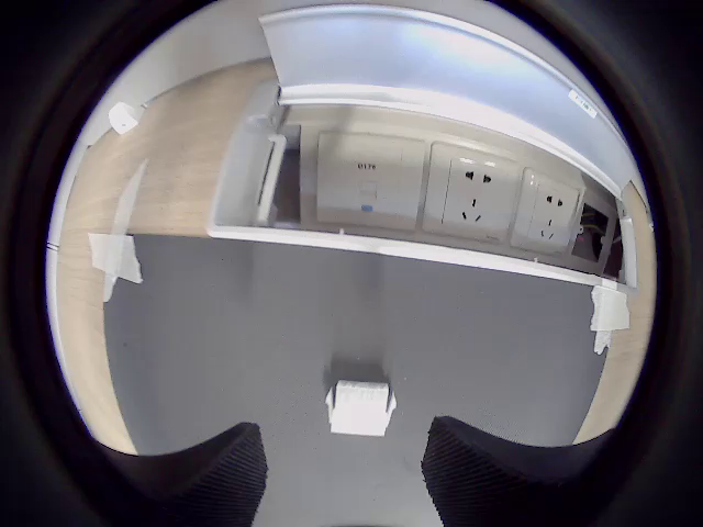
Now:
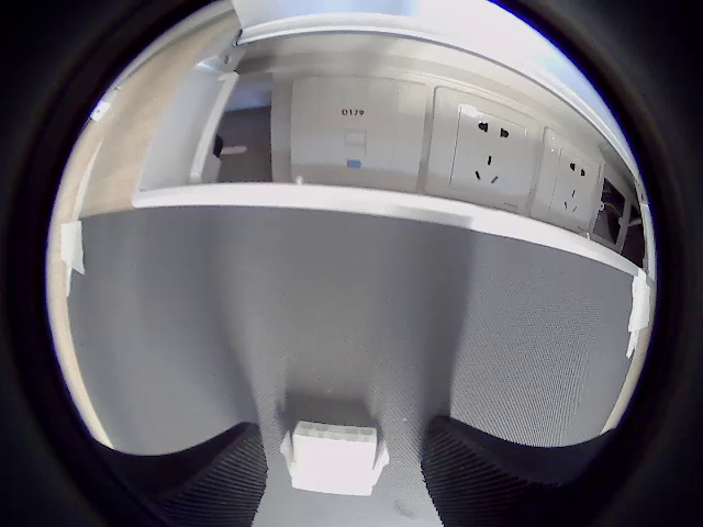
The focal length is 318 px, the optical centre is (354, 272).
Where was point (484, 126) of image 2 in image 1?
[470, 175]
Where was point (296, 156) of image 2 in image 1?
[321, 200]
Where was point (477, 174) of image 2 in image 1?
[463, 214]
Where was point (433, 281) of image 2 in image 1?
[419, 291]
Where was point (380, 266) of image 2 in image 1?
[389, 283]
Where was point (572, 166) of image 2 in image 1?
[549, 198]
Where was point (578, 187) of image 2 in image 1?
[554, 216]
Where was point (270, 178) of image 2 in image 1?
[299, 215]
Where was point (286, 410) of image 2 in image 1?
[331, 372]
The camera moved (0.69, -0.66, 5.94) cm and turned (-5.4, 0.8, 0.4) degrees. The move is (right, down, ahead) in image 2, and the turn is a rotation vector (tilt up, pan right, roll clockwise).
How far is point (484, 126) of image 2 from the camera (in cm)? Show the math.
Match in image 1: (470, 175)
Lens distortion: too large to triangulate
Depth by eye: about 16.1 cm
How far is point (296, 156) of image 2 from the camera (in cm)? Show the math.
Match in image 1: (321, 200)
Lens distortion: too large to triangulate
Depth by eye: about 19.6 cm
